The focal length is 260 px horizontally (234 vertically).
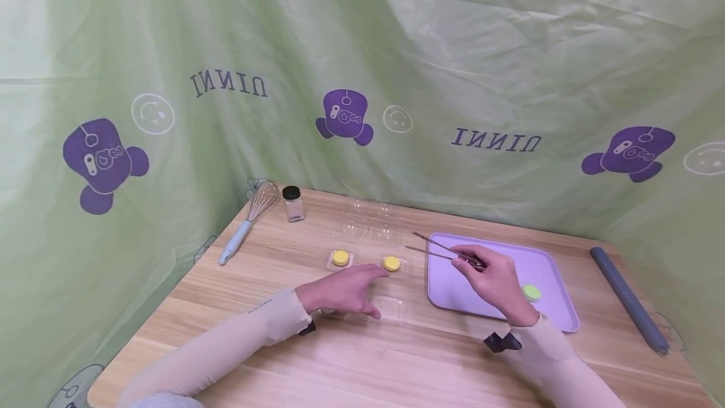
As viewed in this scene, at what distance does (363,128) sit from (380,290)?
406mm

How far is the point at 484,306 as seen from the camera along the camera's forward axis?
0.546 m

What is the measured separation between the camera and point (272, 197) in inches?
29.38

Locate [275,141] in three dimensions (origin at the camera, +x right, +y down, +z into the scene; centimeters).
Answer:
(-23.3, -18.3, 69.6)

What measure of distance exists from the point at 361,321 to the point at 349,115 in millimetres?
478

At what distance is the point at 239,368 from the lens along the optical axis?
443 mm

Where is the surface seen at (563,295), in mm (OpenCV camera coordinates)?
(432, 217, 568)

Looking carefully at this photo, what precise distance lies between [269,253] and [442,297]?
16.04 inches

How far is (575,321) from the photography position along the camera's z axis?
1.728 ft

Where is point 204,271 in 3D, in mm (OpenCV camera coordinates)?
(-349, 162, 579)

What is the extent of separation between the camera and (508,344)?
1.335 ft

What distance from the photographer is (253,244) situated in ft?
2.106

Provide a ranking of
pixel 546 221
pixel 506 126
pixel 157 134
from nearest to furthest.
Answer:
pixel 157 134, pixel 506 126, pixel 546 221

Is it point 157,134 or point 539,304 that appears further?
point 539,304

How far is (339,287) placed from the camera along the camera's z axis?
1.452 ft

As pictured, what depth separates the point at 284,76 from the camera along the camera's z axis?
55.8 centimetres

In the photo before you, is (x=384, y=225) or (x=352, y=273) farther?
(x=384, y=225)

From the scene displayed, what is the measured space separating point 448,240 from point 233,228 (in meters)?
0.538

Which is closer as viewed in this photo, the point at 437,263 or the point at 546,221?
the point at 437,263

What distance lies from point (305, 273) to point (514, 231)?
1.904 ft

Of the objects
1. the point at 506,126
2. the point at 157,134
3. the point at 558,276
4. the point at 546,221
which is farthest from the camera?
the point at 546,221

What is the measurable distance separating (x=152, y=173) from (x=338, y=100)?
1.267ft

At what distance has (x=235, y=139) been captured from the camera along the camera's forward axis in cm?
70.7
